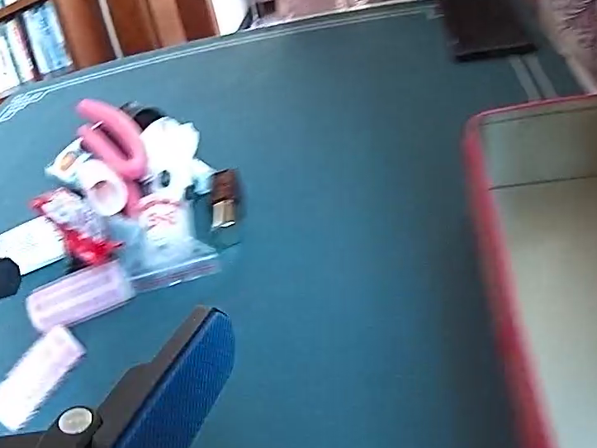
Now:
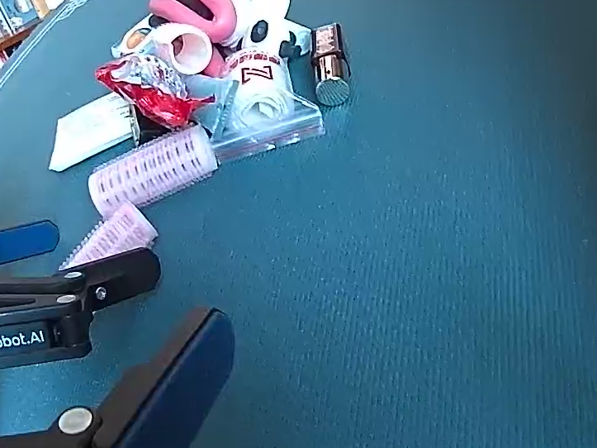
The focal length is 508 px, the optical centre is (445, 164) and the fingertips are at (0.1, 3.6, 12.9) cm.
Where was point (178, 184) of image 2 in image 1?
[100, 310]
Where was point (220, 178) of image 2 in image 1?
[133, 306]
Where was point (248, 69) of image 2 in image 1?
[156, 214]
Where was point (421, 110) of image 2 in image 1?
[299, 252]
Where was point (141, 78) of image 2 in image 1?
[68, 218]
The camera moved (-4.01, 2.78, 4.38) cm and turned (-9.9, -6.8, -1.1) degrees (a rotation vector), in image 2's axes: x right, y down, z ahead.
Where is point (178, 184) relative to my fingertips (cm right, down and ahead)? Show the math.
Match in image 1: (100, 310)
Lens distortion: too large to triangulate
Estimated depth ≈ 23.7 cm
Right of the camera ≈ -13.8 cm
Down from the camera ≈ 1.1 cm
Offset = (right, down, depth) - fingertips = (-13.8, 1.1, 23.7) - (0.1, 3.6, 12.9) = (-13.9, -2.5, 10.8) cm
Is that point where the fingertips would close? no
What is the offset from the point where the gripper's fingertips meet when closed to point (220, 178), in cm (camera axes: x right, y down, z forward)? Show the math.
Match in image 1: (133, 306)
Lens distortion: too large to triangulate
Estimated depth ≈ 24.7 cm
Right of the camera ≈ -11.8 cm
Down from the camera ≈ 0.7 cm
Offset = (right, down, depth) - fingertips = (-11.8, 0.7, 24.7) - (0.1, 3.6, 12.9) = (-11.9, -2.9, 11.8) cm
Is that point where the fingertips would close? no
